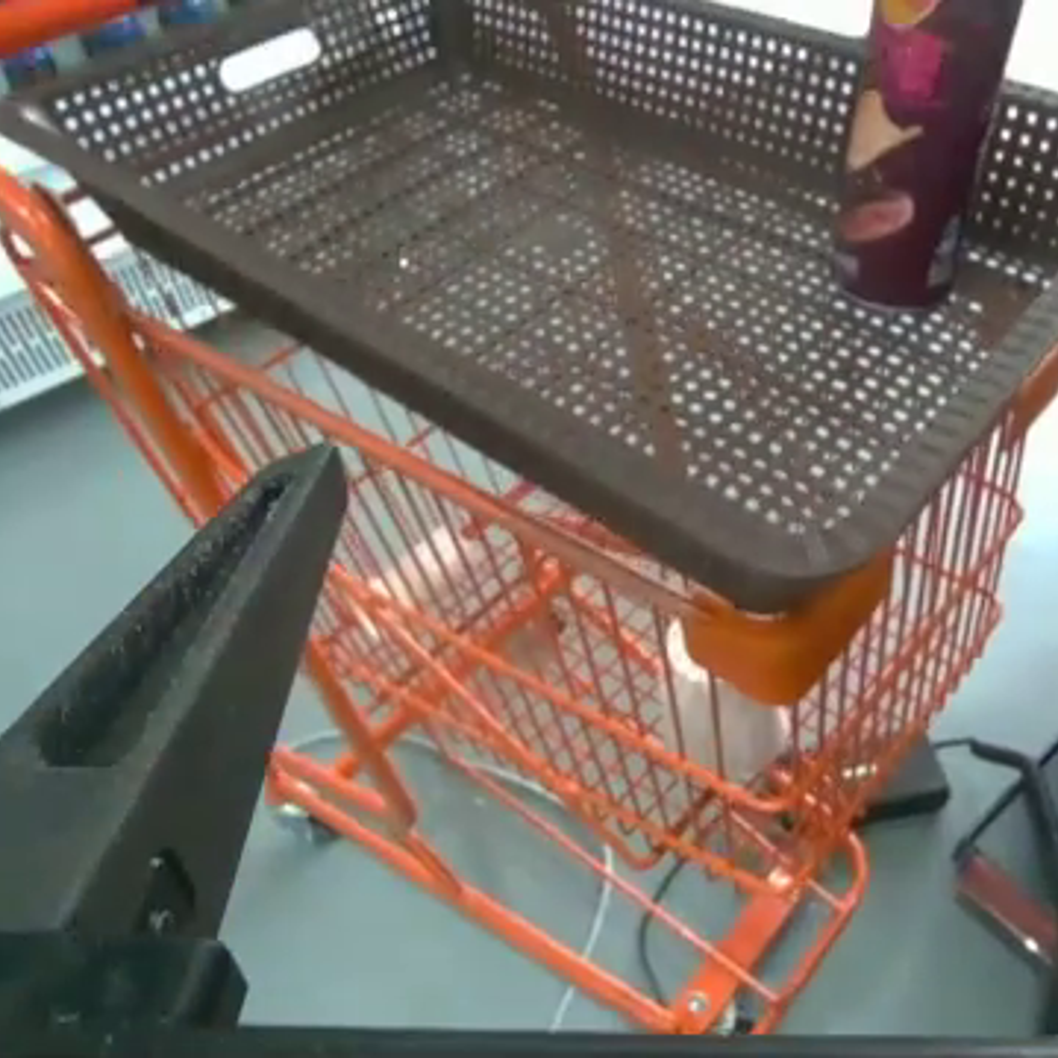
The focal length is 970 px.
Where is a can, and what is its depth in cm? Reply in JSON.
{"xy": [921, 148], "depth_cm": 41.6}
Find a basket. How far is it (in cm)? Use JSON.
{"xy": [674, 530], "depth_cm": 31.2}
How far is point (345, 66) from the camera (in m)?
0.644
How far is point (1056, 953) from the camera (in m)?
0.976
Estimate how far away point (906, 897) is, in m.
1.040
